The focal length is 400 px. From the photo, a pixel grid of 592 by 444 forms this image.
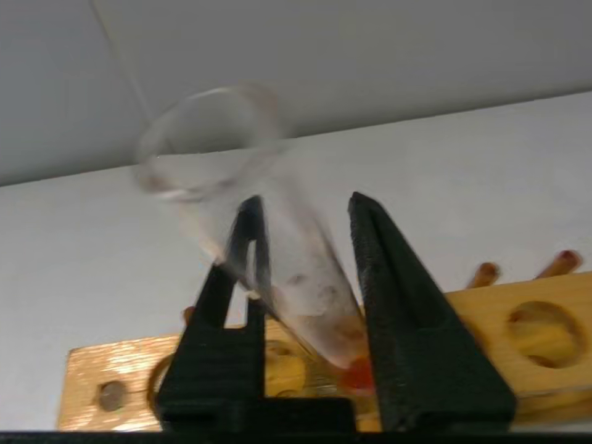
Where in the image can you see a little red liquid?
(357,374)

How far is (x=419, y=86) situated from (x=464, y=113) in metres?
0.042

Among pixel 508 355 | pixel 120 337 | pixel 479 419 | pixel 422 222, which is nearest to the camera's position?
pixel 479 419

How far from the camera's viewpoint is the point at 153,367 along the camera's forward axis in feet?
0.432

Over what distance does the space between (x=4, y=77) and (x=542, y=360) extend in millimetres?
336

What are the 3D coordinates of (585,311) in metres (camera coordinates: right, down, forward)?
(0.090, 0.028, 0.129)

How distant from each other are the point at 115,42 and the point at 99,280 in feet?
0.512

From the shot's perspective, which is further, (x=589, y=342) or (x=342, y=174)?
(x=342, y=174)

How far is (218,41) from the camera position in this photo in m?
0.257

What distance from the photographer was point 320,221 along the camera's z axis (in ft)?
0.851

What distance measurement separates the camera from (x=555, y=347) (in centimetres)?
12.8

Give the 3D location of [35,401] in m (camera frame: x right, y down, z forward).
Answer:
(-0.148, 0.102, 0.216)

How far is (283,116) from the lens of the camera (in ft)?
1.006

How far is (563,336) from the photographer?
0.130 metres

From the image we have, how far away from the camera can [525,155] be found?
28.1 centimetres

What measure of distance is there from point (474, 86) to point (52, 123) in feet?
1.057

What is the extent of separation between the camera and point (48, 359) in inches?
9.05

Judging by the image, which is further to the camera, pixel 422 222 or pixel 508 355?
pixel 422 222
